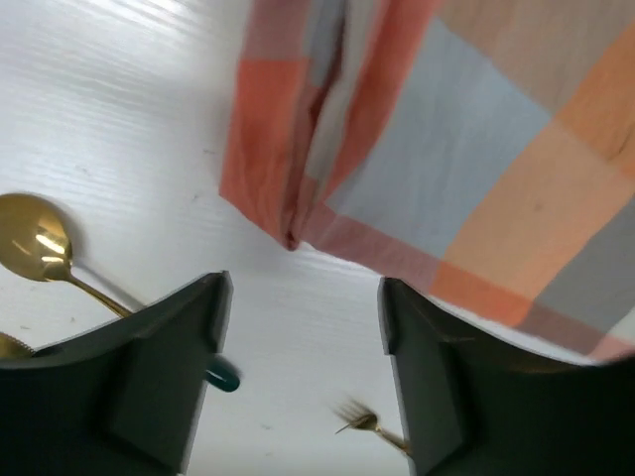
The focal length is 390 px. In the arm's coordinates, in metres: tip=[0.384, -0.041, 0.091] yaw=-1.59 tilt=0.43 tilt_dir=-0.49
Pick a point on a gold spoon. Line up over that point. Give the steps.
Gold spoon: at (36, 250)
Going straight down, the gripper lands at: (279, 206)
Offset right in the image ≈ -0.126 m
Offset up in the image ≈ -0.012 m
Image right, in the arm's axes = (cos(yaw), sin(yaw)) = (cos(-1.59), sin(-1.59)) = (-0.019, -1.000)
Image up, in the arm's axes = (-sin(yaw), cos(yaw)) = (1.000, -0.019)
Move = offset right × image right + offset up × image up = -0.126 × (-0.019, -1.000) + (-0.012) × (1.000, -0.019) = (-0.010, 0.126) m
New position = tip + move = (0.384, -0.041) + (-0.010, 0.126) = (0.374, 0.085) m
Distance to move = √((-0.010)² + 0.126²) = 0.126 m
Lined up before moving (within 0.02 m)? 0.126 ≥ 0.02, so no
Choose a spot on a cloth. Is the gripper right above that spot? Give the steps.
Cloth: at (444, 144)
Going straight down, the gripper lands at: (279, 206)
Offset right in the image ≈ 0.090 m
Offset up in the image ≈ 0.033 m
Image right, in the arm's axes = (cos(yaw), sin(yaw)) = (cos(-1.59), sin(-1.59)) = (-0.019, -1.000)
Image up, in the arm's axes = (-sin(yaw), cos(yaw)) = (1.000, -0.019)
Move = offset right × image right + offset up × image up = 0.090 × (-0.019, -1.000) + 0.033 × (1.000, -0.019) = (0.031, -0.091) m
New position = tip + move = (0.384, -0.041) + (0.031, -0.091) = (0.415, -0.132) m
Distance to move = √(0.031² + (-0.091)²) = 0.096 m
Lined up (within 0.02 m)? 0.096 ≥ 0.02, so no
